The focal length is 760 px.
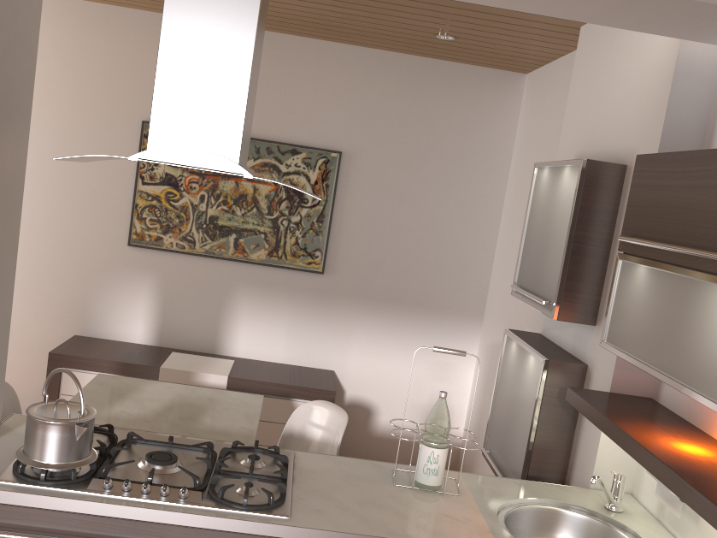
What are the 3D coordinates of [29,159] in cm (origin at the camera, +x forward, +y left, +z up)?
(477, 208, 69)

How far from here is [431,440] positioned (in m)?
2.38

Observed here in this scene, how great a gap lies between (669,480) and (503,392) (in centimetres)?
145

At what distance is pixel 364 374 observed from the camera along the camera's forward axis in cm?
507

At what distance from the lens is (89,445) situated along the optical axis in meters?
2.11

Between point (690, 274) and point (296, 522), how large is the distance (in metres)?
1.21

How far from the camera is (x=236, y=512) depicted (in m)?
2.04

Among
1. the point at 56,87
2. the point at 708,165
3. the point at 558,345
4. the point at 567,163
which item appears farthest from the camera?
the point at 56,87

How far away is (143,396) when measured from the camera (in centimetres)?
337

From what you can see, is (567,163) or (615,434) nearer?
(615,434)

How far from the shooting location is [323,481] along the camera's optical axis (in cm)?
235

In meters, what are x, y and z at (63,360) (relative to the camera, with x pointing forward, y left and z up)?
(4.40, 1.73, -0.54)

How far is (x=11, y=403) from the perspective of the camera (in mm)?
3148

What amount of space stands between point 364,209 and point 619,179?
235 cm

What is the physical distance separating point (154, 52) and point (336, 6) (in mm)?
1479

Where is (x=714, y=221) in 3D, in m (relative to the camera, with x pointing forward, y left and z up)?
(1.83, -0.85, 0.11)

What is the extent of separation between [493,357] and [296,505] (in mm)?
2741

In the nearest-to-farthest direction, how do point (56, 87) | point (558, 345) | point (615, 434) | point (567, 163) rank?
point (615, 434) → point (567, 163) → point (558, 345) → point (56, 87)

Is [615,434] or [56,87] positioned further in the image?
[56,87]

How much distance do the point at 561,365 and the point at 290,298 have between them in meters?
2.46

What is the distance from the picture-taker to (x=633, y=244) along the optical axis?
2.24 metres

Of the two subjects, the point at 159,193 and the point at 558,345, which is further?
the point at 159,193

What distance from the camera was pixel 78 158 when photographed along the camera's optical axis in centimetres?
206
